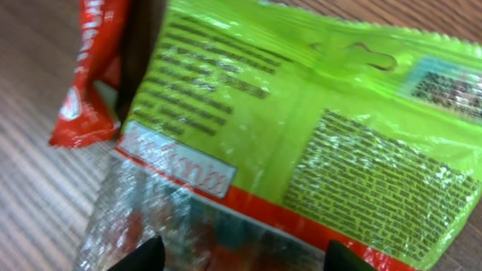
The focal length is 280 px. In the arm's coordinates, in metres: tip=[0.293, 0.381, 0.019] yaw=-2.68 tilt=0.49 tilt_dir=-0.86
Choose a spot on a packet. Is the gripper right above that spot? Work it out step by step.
Packet: pixel (318, 122)
Going straight down, the gripper lands at: (246, 244)
Offset right in the picture ~ 0.026 m
Offset up in the picture ~ 0.046 m
Picture right, in the arm's axes = (cos(yaw), sin(yaw)) = (cos(-2.68), sin(-2.68)) = (-0.895, -0.445)
Picture up, in the arm's axes = (-sin(yaw), cos(yaw)) = (0.445, -0.895)
Move = offset right * picture right + offset up * picture up = 0.026 * (-0.895, -0.445) + 0.046 * (0.445, -0.895) = (-0.003, -0.053) m
Goal = tip + move = (0.293, 0.381) + (-0.003, -0.053) = (0.290, 0.328) m
Distance to move = sqrt((-0.003)**2 + (-0.053)**2) = 0.053 m
Lined up (within 0.02 m)? 0.053 >= 0.02, so no
